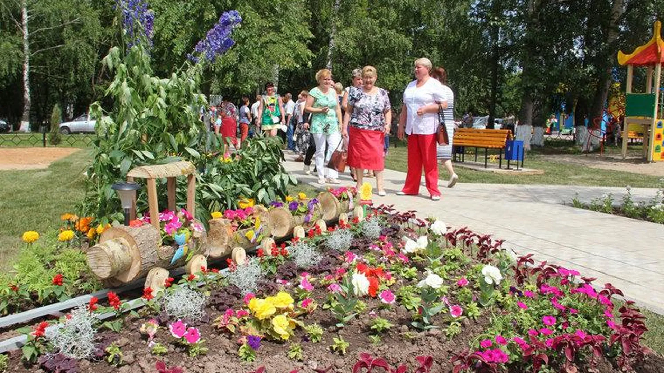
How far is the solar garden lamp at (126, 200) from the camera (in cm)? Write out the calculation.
Edge pixels: (113, 183), (128, 225)
Real size ≈ 28.2 cm
Size in the image = sqrt((128 - 113)^2 + (225 - 183)^2) = 45 px
Focal length ≈ 600 px
Distance from the camera = focal length * real size / size in the image = 600 * 28.2 / 45 = 376.0 cm
